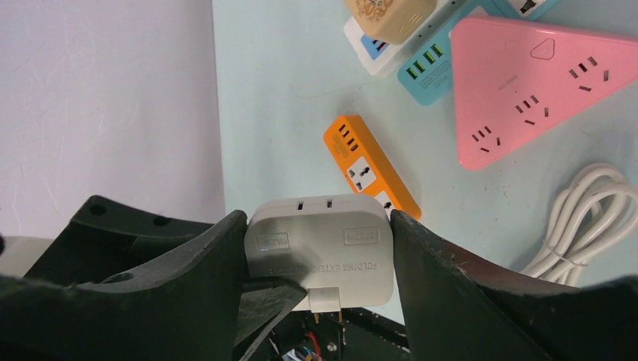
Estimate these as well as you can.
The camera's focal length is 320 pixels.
<question>Who's closer to the camera, the surface at <98, 171> or the surface at <623, 44>?
A: the surface at <623, 44> B: the surface at <98, 171></question>
<answer>A</answer>
<question>Who's closer to the camera, the surface at <545, 19> or the surface at <162, 99>?
A: the surface at <545, 19> B: the surface at <162, 99></question>
<answer>A</answer>
<question>Who's closer to the camera, the surface at <426, 177> or the surface at <6, 162>?
A: the surface at <426, 177> B: the surface at <6, 162></question>
<answer>A</answer>
<question>Where along the depth axis is the surface at <5, 198>, counting from the camera?
A: 75.2 centimetres B: 50.6 centimetres C: 34.1 centimetres</question>
<answer>B</answer>
<question>Judging from the image, how far is the surface at <426, 177> from the surface at <623, 44>?
A: 36.8 centimetres B: 19.6 centimetres</question>
<answer>B</answer>
<question>What is the direct line distance between the surface at <6, 162> and the surface at <545, 19>?
A: 51.3 centimetres B: 35.9 centimetres C: 73.3 centimetres</question>
<answer>C</answer>
<question>how far between the surface at <5, 198> and the surface at <162, 99>
A: 14.8 centimetres B: 30.6 centimetres C: 63.0 centimetres D: 7.2 centimetres</question>
<answer>B</answer>
